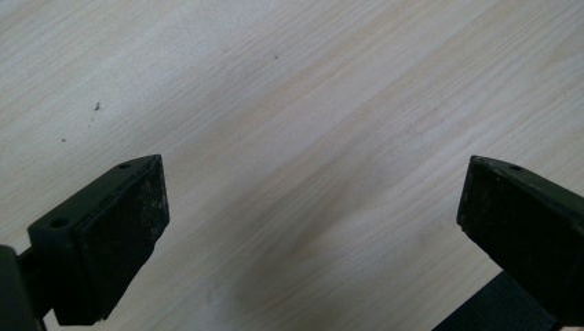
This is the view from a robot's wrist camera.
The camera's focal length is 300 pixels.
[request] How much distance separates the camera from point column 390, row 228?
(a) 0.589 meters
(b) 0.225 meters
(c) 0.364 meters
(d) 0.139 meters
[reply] (d) 0.139 meters
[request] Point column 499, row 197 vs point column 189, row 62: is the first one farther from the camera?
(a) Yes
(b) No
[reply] (b) No
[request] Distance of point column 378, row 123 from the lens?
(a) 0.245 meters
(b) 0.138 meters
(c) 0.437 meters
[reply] (b) 0.138 meters
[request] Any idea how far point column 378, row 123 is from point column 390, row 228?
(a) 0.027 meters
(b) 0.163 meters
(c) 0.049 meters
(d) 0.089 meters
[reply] (c) 0.049 meters
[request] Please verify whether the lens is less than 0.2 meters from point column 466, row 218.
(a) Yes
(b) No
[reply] (a) Yes
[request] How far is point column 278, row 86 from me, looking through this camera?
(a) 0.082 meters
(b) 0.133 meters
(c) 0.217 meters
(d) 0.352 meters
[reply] (b) 0.133 meters
